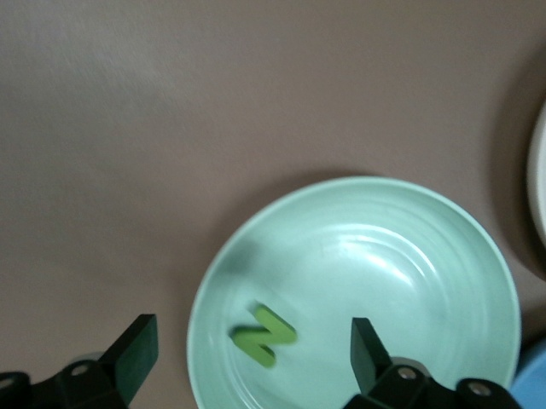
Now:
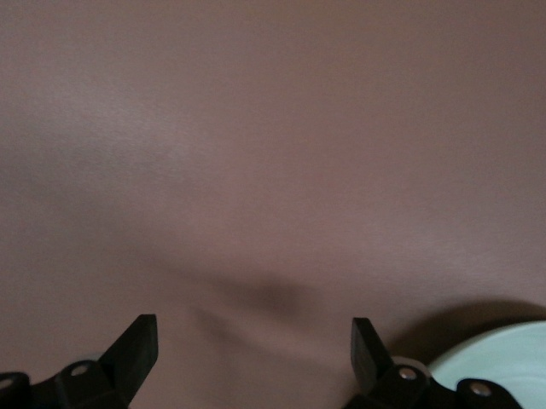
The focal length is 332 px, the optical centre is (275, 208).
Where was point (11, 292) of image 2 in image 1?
out of view
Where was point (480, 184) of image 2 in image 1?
[371, 57]
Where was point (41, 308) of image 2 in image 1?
out of view
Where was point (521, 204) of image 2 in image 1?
[406, 85]
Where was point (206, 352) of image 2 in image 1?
[79, 178]
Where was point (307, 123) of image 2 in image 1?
out of view
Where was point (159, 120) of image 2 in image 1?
out of view
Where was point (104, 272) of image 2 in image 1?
out of view
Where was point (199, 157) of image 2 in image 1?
out of view
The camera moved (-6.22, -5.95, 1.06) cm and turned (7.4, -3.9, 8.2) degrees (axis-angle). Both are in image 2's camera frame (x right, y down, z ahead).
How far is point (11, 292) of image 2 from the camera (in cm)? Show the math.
In image 1: out of view, so can't triangulate
Depth by eye ≈ 18.8 cm
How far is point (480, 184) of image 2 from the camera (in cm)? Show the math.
In image 1: (371, 57)
Lens distortion: small
Without the rotation = (371, 57) rotated by (-7.4, 3.9, -8.2) degrees = (371, 91)
Shift in x = 371 − 480 = -109 px
Pixels from centre = 371 − 275 = 96 px
Depth = (focal length × move right − pixels from centre × move ahead) ÷ shift = (332 × (-6.22) − 96 × 1.06) ÷ (-109) = (-2065.04 − 101.76) ÷ (-109) = -2166.8 ÷ (-109) = 19.9 cm
